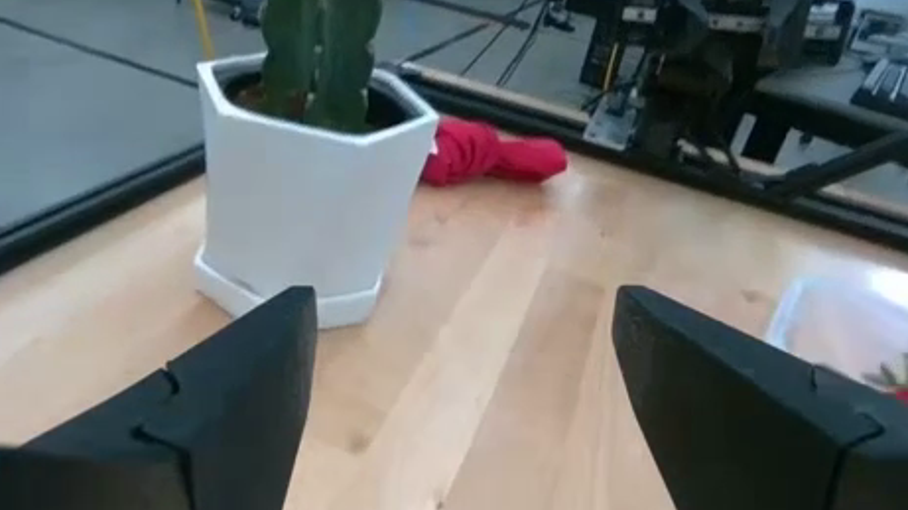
[request] Quick one: is the tupperware seen at (881, 331) leftward of the tool tip?
[reply] No.
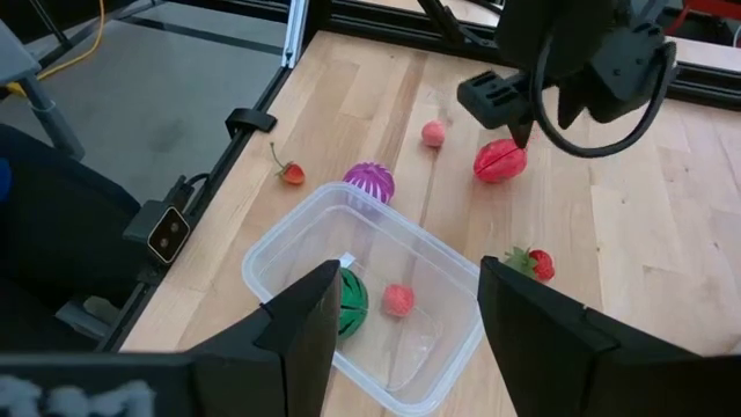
[request] Quick one: is the strawberry seen at (533, 265) leftward of the tool tip?
[reply] No.
